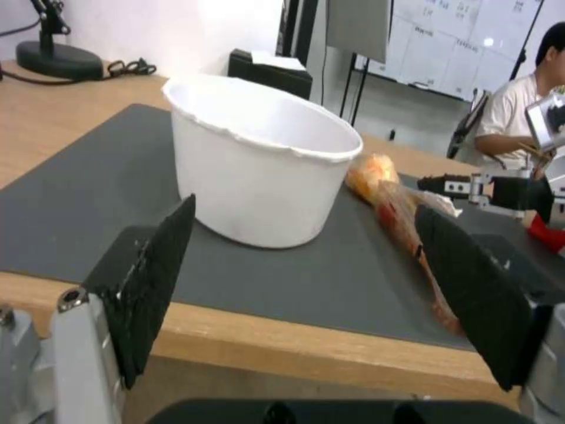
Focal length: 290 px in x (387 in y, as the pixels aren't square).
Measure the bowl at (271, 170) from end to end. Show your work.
Physical size ≈ 18.1 cm
Edge pixels: (172, 132), (336, 195)
Apparent size = sqrt((336 - 172)^2 + (195 - 132)^2) = 176 px
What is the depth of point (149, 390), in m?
1.02
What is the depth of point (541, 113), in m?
0.29
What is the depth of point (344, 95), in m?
2.65
